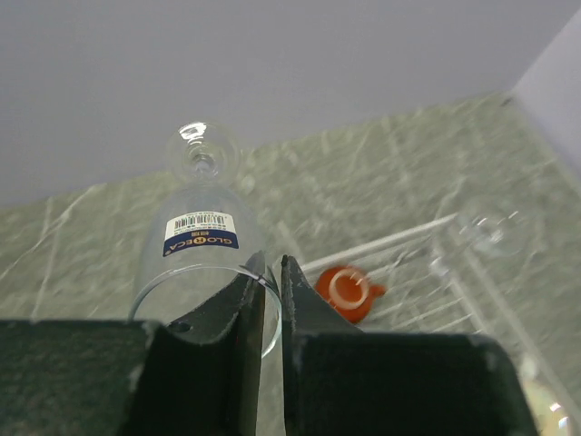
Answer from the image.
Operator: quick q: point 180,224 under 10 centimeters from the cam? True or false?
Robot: False
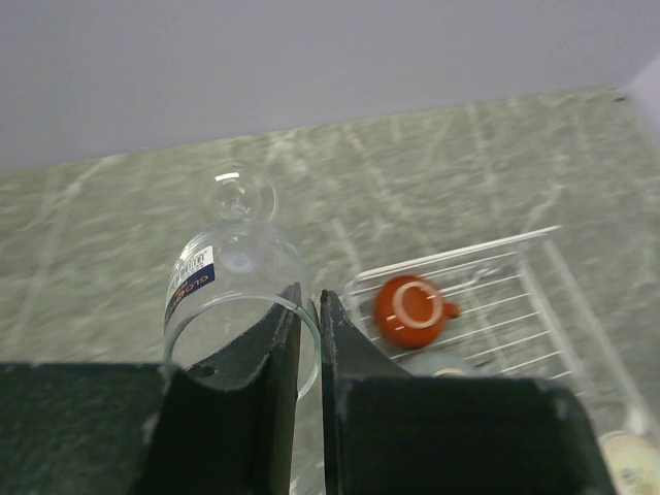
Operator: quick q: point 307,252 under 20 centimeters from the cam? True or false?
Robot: False
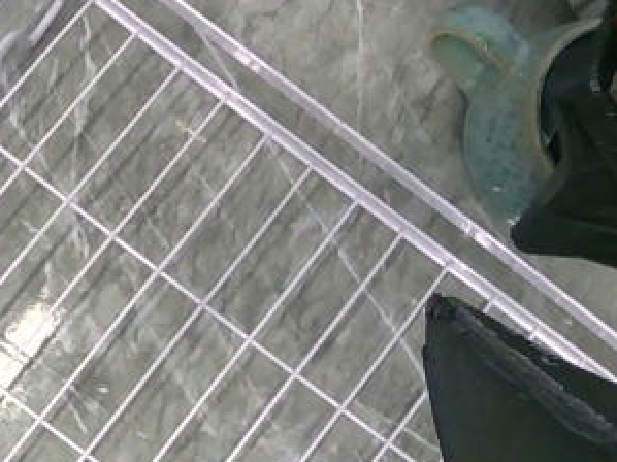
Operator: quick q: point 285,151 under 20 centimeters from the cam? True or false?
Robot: False
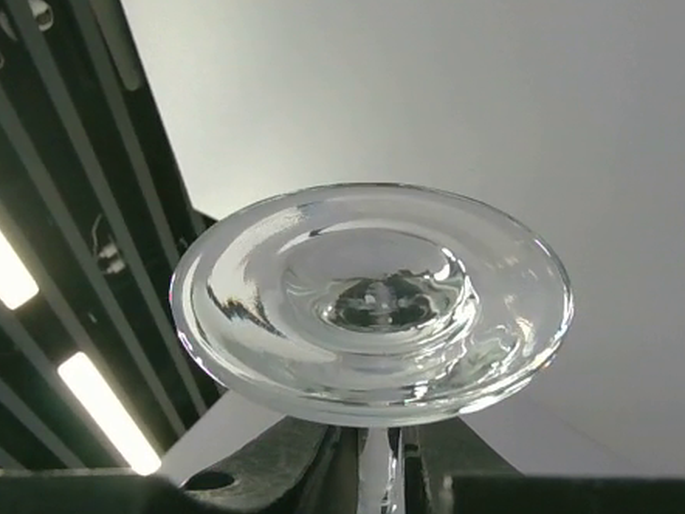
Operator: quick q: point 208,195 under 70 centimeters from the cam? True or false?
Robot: False
